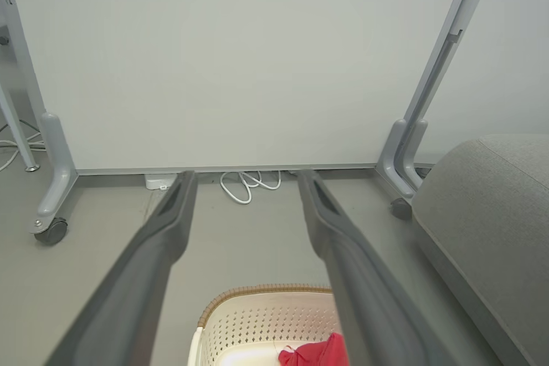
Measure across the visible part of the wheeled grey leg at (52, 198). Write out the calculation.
Physical size ≈ 28.0 cm
Endpoints: (48, 243), (61, 125)
Size in pixels = sqrt((61 - 48)^2 + (243 - 125)^2) = 119 px
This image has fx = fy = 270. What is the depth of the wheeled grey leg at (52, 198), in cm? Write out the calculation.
Distance = focal length * physical size / size in pixels = 270 * 28.0 / 119 = 63.5 cm
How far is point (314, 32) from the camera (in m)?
0.631
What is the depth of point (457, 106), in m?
0.823
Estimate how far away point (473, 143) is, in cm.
54.4
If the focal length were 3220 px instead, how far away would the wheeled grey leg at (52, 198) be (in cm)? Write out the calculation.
Distance = focal length * physical size / size in pixels = 3220 * 28.0 / 119 = 757.6 cm
